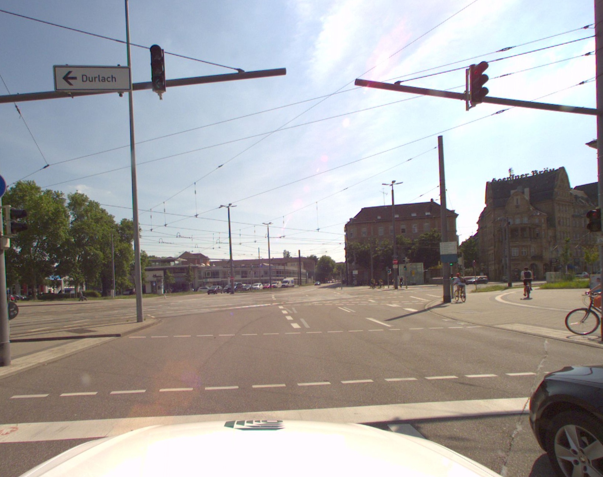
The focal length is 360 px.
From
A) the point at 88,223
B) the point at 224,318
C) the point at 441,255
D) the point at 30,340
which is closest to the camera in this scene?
the point at 30,340

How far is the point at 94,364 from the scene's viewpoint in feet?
20.6

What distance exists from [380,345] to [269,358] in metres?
3.21

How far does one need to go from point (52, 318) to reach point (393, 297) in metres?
24.4

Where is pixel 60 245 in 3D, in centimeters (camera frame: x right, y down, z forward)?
(-4039, 90, 5522)

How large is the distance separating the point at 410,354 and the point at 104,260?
7714 centimetres

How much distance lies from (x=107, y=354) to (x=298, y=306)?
15.9 metres

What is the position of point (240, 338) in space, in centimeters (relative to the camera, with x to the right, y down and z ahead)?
(-177, 288, 1004)

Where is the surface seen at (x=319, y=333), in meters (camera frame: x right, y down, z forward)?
(0.52, 2.93, 11.15)

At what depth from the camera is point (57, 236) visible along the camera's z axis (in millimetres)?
54747

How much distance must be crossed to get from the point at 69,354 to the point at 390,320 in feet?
38.2

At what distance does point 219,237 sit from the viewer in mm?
37473

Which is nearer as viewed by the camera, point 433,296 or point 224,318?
point 224,318

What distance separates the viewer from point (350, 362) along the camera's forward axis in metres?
6.95

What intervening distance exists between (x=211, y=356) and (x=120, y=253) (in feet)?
228

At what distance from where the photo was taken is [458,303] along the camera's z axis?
22.4 meters

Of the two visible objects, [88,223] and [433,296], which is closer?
[433,296]

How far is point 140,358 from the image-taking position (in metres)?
6.95

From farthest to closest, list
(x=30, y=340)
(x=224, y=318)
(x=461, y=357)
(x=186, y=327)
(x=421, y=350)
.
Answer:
(x=224, y=318) > (x=186, y=327) > (x=30, y=340) > (x=421, y=350) > (x=461, y=357)

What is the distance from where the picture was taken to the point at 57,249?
179 feet

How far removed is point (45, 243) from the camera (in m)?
53.6

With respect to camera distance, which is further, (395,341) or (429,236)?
(429,236)

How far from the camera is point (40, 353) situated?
24.2 ft
